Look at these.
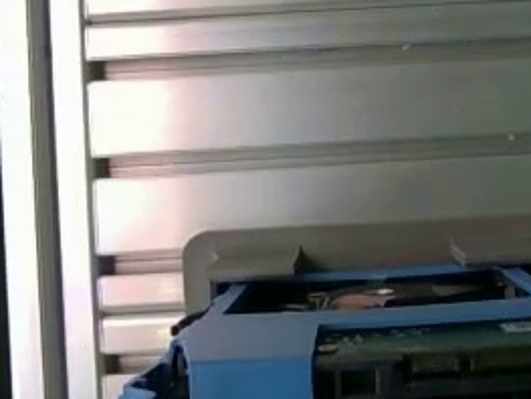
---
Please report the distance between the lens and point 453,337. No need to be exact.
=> approximately 0.19 m
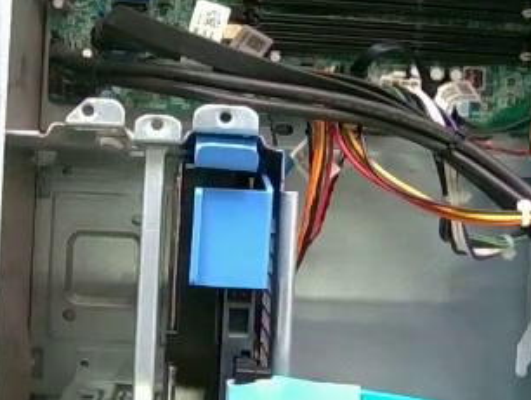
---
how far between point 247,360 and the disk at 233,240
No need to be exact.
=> approximately 0.03 m
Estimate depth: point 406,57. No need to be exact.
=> approximately 0.33 m
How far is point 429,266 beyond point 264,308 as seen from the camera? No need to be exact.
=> approximately 0.16 m
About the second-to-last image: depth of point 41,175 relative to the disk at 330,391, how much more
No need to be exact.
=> approximately 0.17 m
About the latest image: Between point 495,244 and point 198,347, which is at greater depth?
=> point 495,244
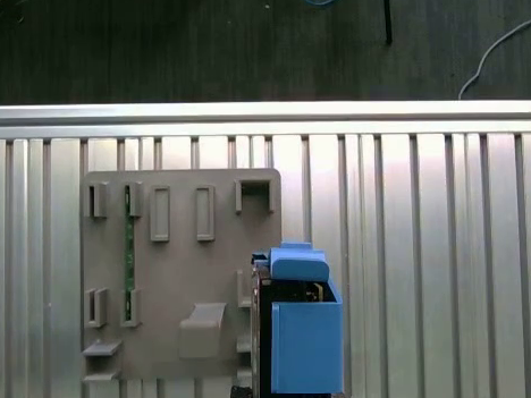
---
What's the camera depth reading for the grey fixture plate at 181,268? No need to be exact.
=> approximately 0.46 m
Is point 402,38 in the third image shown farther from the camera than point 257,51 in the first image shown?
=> yep
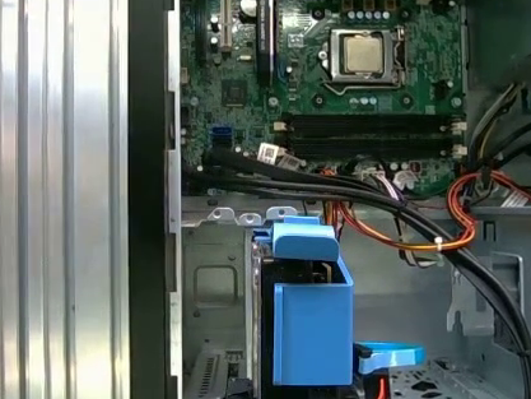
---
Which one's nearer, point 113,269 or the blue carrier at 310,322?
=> the blue carrier at 310,322
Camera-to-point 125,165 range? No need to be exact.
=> approximately 0.43 m
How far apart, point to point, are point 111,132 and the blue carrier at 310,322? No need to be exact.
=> approximately 0.35 m
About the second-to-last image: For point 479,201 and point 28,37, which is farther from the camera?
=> point 28,37
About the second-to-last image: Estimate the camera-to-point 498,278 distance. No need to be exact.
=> approximately 0.49 m
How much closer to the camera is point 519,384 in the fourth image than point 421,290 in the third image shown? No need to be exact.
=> 0.14 m
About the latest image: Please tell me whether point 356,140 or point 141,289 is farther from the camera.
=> point 356,140
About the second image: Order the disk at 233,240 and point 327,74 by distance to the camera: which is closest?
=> the disk at 233,240
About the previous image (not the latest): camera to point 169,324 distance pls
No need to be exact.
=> approximately 0.46 m
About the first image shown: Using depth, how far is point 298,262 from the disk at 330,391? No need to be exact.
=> approximately 0.13 m
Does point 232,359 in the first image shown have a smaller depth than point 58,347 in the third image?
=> yep
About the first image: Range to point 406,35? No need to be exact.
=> approximately 0.32 m
